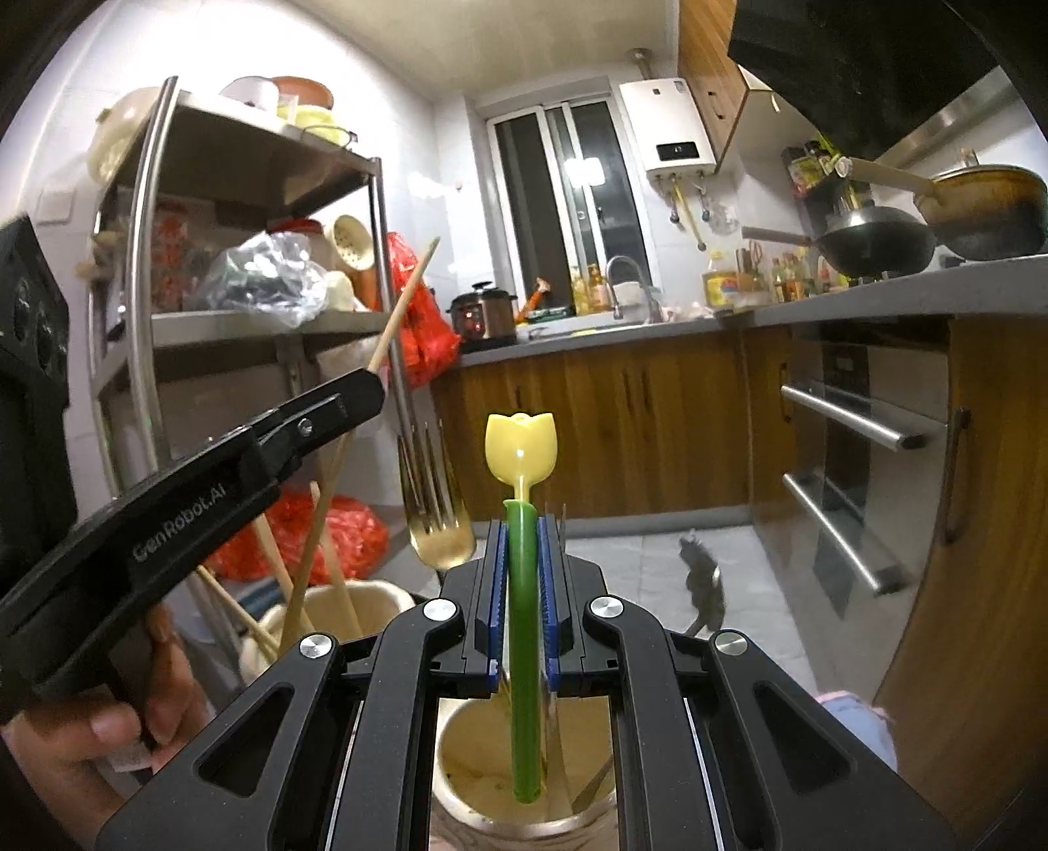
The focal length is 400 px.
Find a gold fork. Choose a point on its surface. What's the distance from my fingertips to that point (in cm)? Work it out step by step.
Where the fingertips would meet: pixel (529, 543), depth ~ 12.9 cm
Gold fork: pixel (438, 524), depth ~ 15.8 cm
Forward = object depth - fingertip depth = 15.8 - 12.9 = 2.9 cm
Right of the fingertips ~ -3.6 cm
Down from the fingertips ~ 0.1 cm
Distance = sqrt(forward**2 + right**2 + down**2) = sqrt(2.9**2 + (-3.6)**2 + 0.1**2) = 4.6 cm
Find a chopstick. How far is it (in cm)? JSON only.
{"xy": [263, 639], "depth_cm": 12.6}
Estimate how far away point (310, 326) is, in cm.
55.0
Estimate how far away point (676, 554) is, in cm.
128.9
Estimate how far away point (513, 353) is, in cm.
144.8
